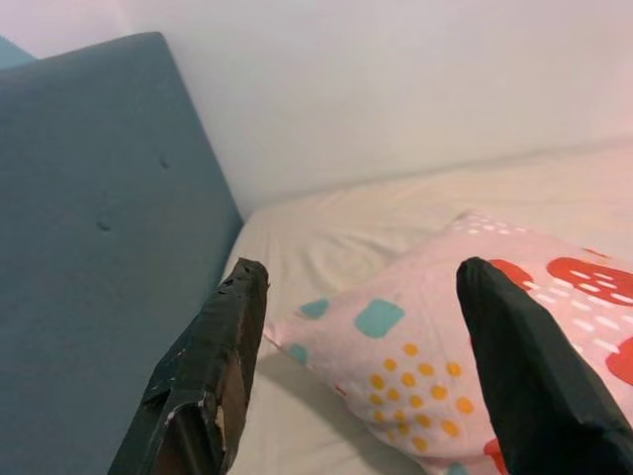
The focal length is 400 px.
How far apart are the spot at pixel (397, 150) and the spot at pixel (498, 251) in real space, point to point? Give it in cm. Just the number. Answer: 51.5
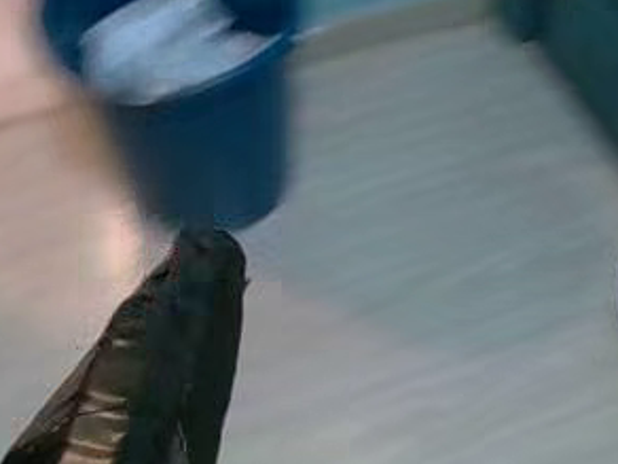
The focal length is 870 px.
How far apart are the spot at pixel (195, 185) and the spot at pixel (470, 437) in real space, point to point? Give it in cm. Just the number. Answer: 38.7
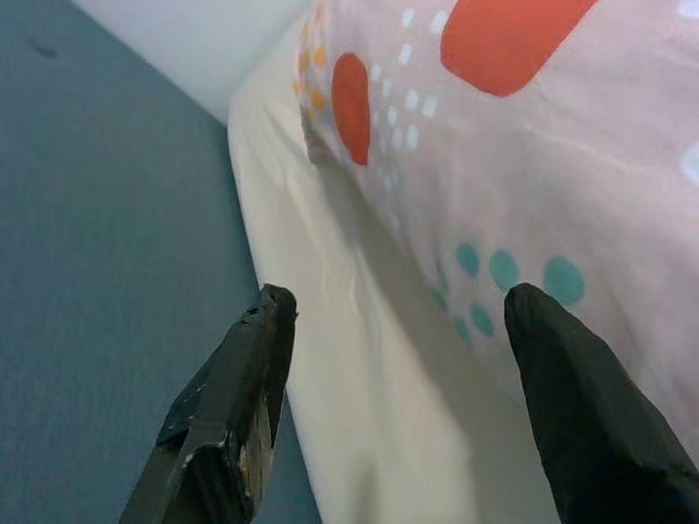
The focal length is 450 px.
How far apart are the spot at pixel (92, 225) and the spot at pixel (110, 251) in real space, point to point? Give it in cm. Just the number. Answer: 3.0
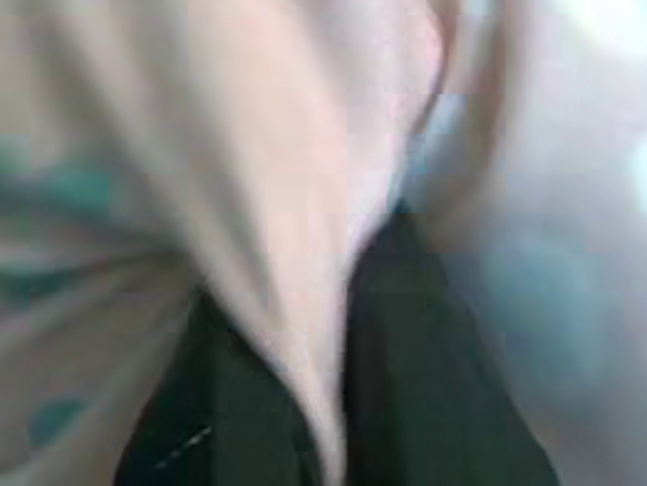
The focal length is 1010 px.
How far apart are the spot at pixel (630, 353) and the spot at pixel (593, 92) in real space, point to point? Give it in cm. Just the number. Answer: 2.3
